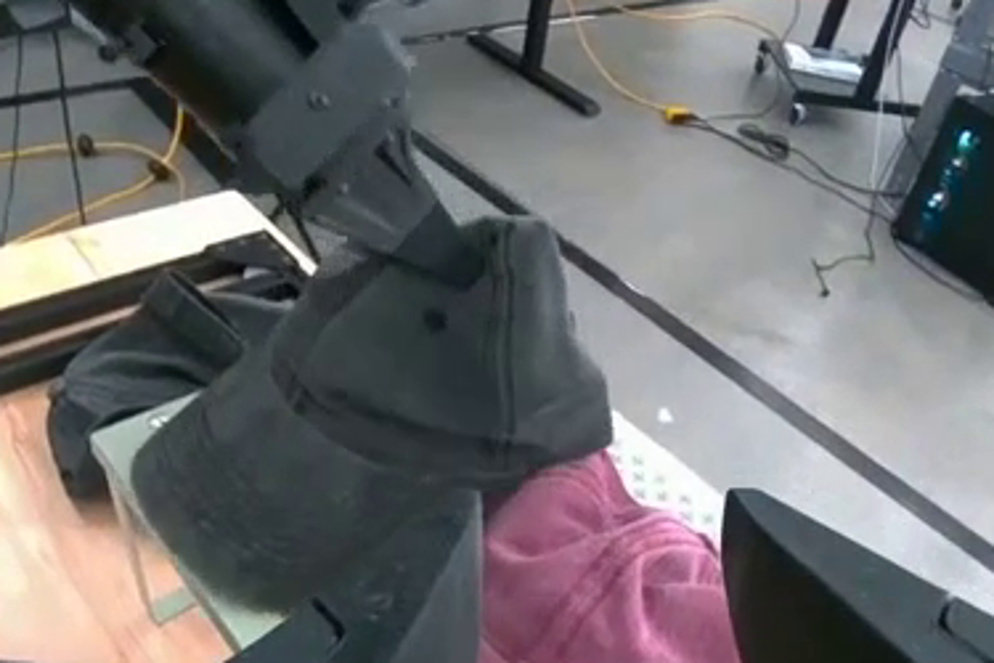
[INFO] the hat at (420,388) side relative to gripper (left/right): Left.
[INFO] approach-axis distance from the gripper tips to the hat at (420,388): 22.7 cm.
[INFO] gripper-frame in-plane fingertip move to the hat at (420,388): Left 5.7 cm / down 7.2 cm.
